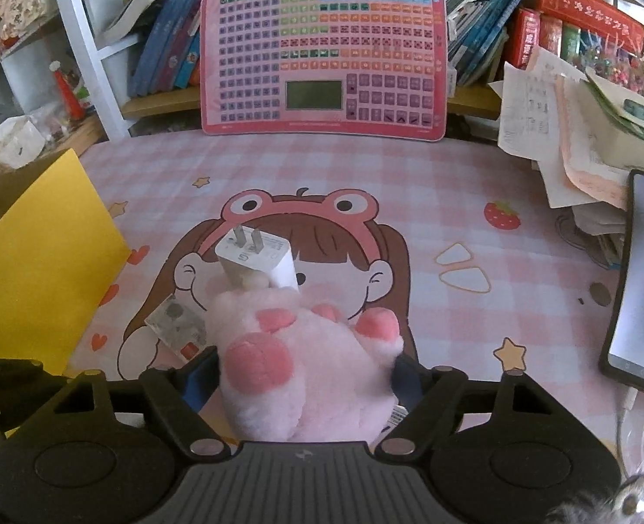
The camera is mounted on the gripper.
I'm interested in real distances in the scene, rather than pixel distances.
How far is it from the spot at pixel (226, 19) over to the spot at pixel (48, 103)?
452 mm.
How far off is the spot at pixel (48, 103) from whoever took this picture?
431 mm.
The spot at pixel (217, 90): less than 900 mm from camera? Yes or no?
Yes.
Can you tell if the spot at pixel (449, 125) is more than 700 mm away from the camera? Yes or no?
No.
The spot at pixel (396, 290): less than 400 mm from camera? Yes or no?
Yes.
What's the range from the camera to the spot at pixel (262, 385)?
90 mm.
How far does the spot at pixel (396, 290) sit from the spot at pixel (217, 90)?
347 mm.
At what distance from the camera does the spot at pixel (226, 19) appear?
328 mm.
